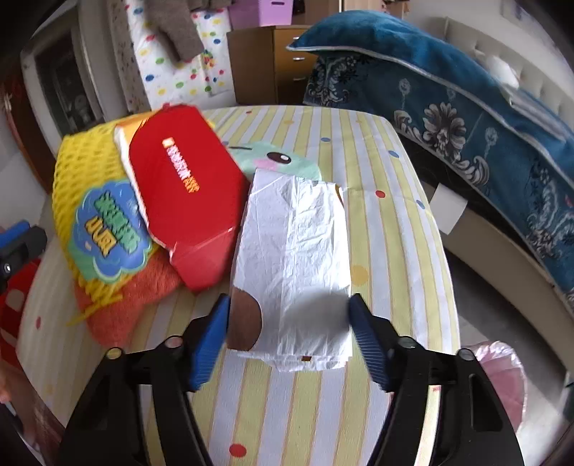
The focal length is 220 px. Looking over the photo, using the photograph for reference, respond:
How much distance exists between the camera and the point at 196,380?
0.200 ft

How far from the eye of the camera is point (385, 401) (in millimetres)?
88

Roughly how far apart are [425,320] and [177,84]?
1.50m

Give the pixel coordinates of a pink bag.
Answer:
[502, 376]

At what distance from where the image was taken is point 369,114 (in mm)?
287

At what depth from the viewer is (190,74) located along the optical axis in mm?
950

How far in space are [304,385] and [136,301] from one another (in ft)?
0.35

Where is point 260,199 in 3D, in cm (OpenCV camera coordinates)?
(-1.7, -2.6, 12.9)

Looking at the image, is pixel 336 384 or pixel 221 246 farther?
pixel 221 246

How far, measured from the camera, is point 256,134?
23.9 centimetres

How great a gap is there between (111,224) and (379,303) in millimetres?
167

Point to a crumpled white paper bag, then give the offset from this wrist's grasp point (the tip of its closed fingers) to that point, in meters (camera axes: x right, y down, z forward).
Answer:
(298,258), offset (0.003, -0.029, -0.015)

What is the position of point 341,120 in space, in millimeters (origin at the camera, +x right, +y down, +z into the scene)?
(70, -167, 263)

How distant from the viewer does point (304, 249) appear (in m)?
0.12

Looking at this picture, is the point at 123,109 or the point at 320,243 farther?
the point at 123,109

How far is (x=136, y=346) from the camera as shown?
0.10m

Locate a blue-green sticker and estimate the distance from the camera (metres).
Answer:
(108, 233), 0.097 metres

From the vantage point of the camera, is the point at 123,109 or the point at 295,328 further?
the point at 123,109

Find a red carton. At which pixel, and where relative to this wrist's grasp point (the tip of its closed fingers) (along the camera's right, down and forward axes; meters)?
(187, 186), offset (-0.067, -0.073, -0.002)

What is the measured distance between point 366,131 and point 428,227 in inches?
6.09

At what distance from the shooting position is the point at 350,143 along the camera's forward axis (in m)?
0.23
